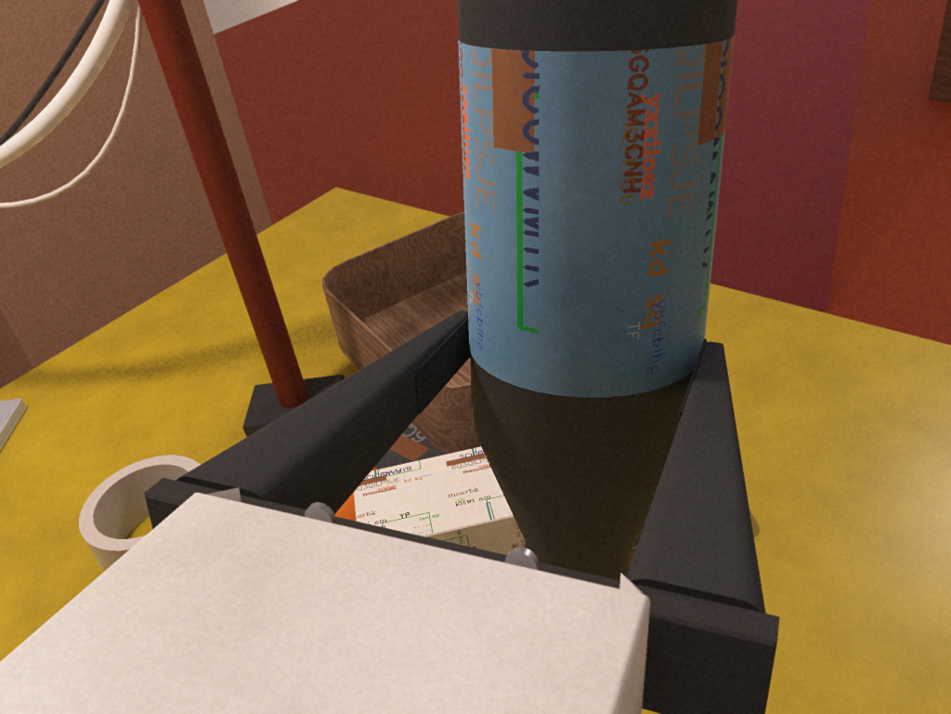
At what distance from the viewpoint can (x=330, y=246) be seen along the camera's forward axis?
1023 mm

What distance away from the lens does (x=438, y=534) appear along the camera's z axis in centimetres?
50.3

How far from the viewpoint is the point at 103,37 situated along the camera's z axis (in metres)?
0.569

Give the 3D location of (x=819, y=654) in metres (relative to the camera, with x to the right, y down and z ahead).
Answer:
(0.211, 0.183, 0.520)

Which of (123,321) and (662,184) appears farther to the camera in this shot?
(123,321)

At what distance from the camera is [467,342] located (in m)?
0.226

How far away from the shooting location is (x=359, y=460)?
0.580 ft

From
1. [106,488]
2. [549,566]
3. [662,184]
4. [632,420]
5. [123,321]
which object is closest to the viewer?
[549,566]

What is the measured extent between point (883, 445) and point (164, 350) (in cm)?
68.6

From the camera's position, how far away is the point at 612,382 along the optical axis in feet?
0.631

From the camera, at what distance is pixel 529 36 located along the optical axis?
164mm

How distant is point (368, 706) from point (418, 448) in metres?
0.622

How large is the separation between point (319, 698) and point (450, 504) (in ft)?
1.394

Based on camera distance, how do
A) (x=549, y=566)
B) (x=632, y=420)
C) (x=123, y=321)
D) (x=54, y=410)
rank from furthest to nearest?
(x=123, y=321)
(x=54, y=410)
(x=632, y=420)
(x=549, y=566)

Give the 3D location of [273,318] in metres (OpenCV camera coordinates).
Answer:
(-0.168, -0.032, 0.705)

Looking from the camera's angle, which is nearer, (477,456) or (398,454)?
(477,456)

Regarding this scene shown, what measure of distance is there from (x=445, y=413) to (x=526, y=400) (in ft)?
1.572

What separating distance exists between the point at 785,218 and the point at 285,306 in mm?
1516

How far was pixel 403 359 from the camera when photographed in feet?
0.652

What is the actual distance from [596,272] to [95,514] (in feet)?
1.869

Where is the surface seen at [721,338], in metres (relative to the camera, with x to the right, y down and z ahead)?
(0.227, -0.017, 0.781)

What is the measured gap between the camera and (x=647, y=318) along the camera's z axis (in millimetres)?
187
